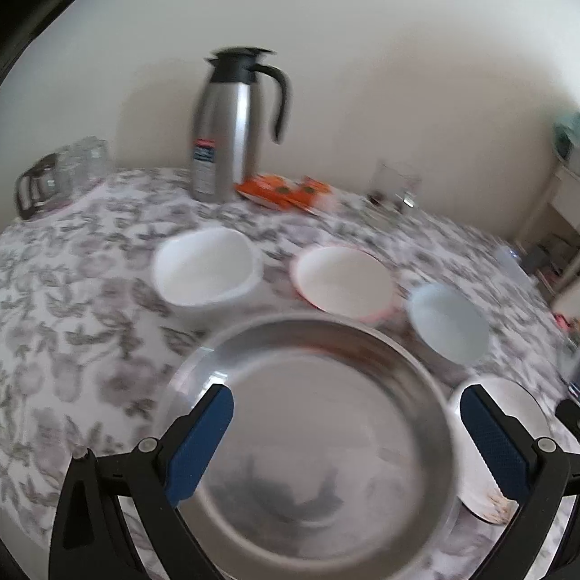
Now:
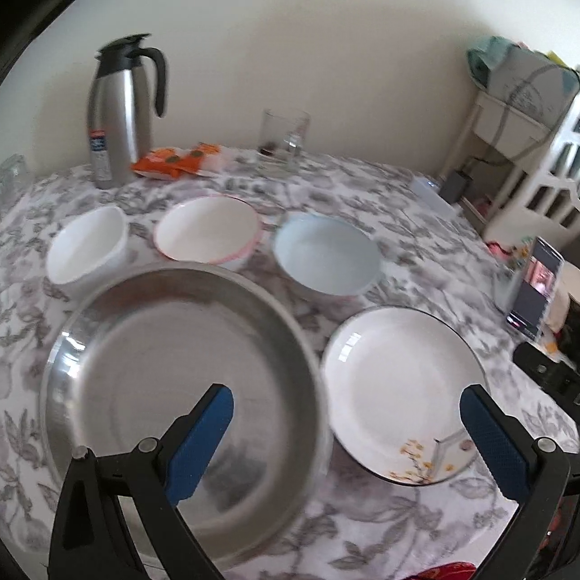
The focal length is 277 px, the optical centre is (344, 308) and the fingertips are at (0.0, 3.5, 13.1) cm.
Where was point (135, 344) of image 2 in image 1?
[267, 385]
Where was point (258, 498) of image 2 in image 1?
[387, 541]
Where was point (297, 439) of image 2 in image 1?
[428, 492]
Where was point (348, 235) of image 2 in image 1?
[464, 307]
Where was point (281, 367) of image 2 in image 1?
[419, 427]
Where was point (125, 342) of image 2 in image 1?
[255, 382]
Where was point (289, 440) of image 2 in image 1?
[421, 492]
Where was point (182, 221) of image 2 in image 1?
[315, 266]
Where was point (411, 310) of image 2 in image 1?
[502, 377]
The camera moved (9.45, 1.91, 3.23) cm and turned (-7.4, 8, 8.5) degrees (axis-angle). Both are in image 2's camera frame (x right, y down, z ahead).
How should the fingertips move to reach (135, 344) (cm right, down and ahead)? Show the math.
Same point in image 1: (267, 385)
Lens distortion: too large to triangulate
Depth ≈ 18.3 cm
Right of the camera ≈ -17.7 cm
Down from the camera ≈ 3.0 cm
From the fingertips = (right, down, depth) - fingertips = (-17.7, 3.0, 18.3) - (0.0, 3.5, 13.1) = (-17.7, -0.5, 5.2) cm
Is that point where the fingertips would close? no
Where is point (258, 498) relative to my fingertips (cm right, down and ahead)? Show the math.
Same point in image 1: (387, 541)
Lens distortion: too large to triangulate
Depth ≈ 15.3 cm
Right of the camera ≈ -6.1 cm
Down from the camera ≈ 13.3 cm
From the fingertips = (right, down, depth) - fingertips = (-6.1, 13.3, 15.3) - (0.0, 3.5, 13.1) = (-6.1, 9.8, 2.2) cm
Is that point where the fingertips would close? no
